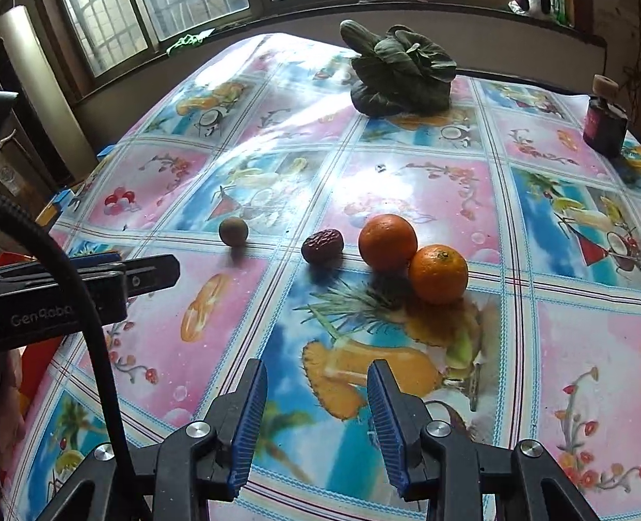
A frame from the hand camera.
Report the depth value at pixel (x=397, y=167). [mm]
266 mm.
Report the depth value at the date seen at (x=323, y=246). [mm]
196 mm.
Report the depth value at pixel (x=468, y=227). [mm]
204 mm.
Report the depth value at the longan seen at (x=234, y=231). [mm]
223 mm.
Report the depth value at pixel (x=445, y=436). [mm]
70 mm.
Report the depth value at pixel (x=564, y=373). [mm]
125 mm.
